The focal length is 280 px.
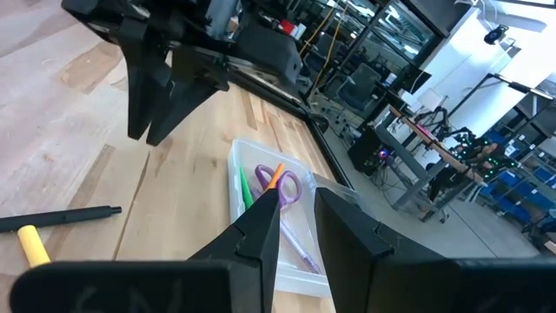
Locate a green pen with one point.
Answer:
(245, 190)

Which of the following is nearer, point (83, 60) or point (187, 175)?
point (187, 175)

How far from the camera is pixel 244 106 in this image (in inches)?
24.40

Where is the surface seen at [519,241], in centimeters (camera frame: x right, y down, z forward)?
(391.2, 136.4, 451.2)

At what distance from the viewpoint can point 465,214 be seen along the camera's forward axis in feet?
13.358

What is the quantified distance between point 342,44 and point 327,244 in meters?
4.220

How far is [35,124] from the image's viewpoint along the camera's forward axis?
265mm

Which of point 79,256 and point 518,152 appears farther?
point 518,152

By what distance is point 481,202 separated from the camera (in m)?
4.668

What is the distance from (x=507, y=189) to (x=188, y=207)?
5597mm

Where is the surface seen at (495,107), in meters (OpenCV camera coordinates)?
(2.738, -0.610, 3.496)

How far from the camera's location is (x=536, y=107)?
3100 millimetres

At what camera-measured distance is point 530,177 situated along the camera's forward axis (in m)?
4.253

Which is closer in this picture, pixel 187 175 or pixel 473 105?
pixel 187 175

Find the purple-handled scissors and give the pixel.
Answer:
(280, 183)

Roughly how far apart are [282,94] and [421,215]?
320.1 cm

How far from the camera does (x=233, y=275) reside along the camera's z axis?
0.116 feet

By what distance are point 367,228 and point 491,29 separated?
201.88 inches

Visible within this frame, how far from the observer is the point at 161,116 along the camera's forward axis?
8.40 inches
